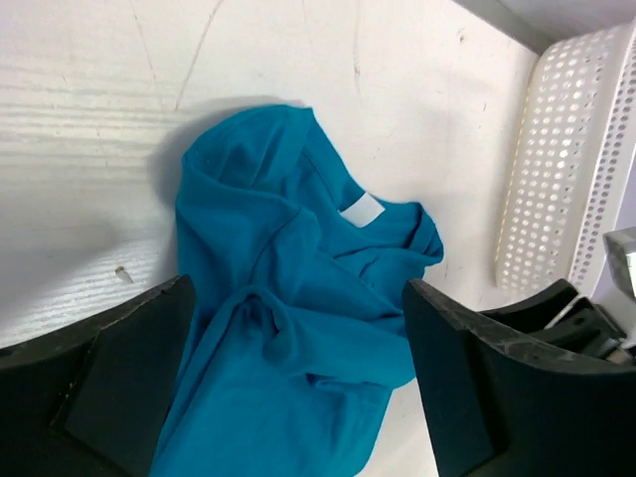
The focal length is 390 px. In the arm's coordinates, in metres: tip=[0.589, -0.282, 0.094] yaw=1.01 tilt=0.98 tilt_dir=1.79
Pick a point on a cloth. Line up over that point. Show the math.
Cloth: pixel (296, 357)
Spot straight below the gripper: (213, 255)
Error right in the image ~ 0.036 m
Error up in the image ~ -0.063 m
Image right, in the arm's axes = (cos(yaw), sin(yaw)) = (cos(1.01), sin(1.01)) = (0.532, 0.847)
Image up, in the arm's axes = (-sin(yaw), cos(yaw)) = (-0.847, 0.532)
Move = error right * image right + error up * image up = 0.036 * (0.532, 0.847) + (-0.063) * (-0.847, 0.532) = (0.073, -0.003) m
New position = tip + move = (0.589, -0.282) + (0.073, -0.003) = (0.662, -0.285) m
Length of the move = sqrt(0.073**2 + (-0.003)**2) = 0.073 m
Lined up already (within 0.02 m)? 0.073 >= 0.02, so no
